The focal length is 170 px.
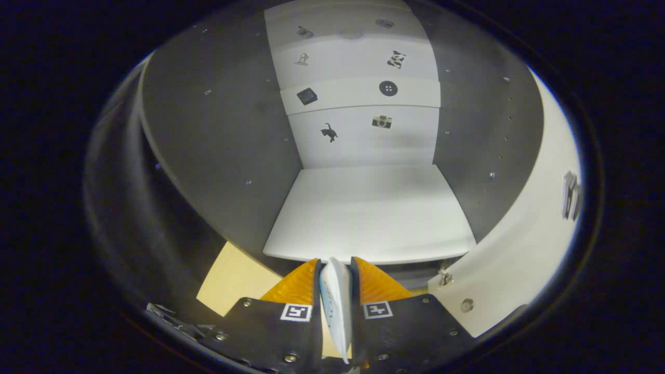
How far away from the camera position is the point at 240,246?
193 mm

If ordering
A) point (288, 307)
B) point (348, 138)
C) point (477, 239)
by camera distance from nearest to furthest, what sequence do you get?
point (288, 307) < point (477, 239) < point (348, 138)

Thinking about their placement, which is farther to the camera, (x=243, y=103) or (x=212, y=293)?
(x=212, y=293)

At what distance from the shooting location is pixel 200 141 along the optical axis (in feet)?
0.43

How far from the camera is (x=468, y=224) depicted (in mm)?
220

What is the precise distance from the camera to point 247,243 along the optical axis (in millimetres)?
207

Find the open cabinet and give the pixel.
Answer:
(218,135)

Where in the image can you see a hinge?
[443, 277]

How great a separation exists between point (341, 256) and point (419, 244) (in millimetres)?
113

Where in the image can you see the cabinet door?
(520, 244)

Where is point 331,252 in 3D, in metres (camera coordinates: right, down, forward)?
(-0.006, 0.095, 0.227)

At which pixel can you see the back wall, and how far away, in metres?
(358, 104), 0.304 metres

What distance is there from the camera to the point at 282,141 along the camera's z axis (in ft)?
1.05

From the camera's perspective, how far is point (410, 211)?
0.858 feet

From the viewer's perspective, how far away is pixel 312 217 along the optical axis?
28.2 centimetres

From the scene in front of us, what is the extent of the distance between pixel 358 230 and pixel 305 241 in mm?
82

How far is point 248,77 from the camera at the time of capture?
180mm

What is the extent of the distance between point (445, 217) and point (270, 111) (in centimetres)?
37.6

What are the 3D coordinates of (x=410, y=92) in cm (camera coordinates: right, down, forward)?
(15.2, -23.6, 26.3)

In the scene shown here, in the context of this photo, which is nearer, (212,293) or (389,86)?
(389,86)

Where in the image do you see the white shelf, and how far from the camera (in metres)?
(369,212), 0.274 metres

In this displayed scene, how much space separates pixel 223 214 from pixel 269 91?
0.866ft
